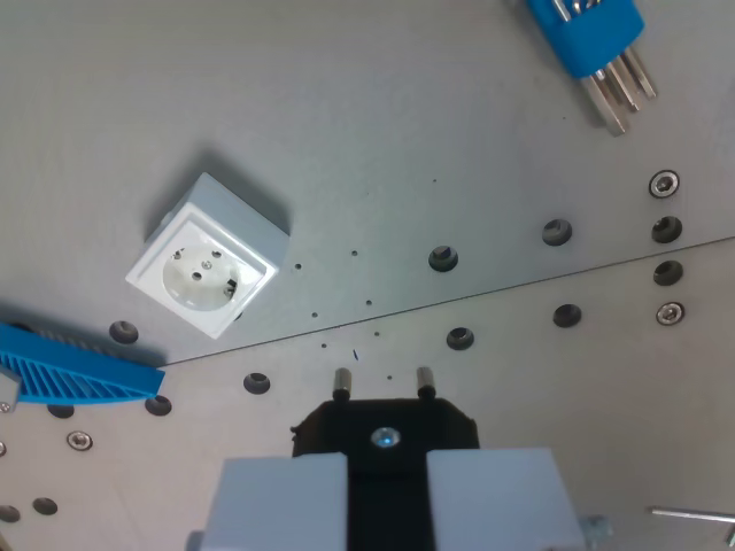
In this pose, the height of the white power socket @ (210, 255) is 2 inches.
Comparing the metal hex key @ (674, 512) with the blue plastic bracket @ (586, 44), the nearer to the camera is the blue plastic bracket.
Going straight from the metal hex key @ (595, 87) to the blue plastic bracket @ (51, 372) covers 14 inches.
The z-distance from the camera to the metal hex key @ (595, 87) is 15 inches.
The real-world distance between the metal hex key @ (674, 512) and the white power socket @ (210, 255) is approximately 15 inches.
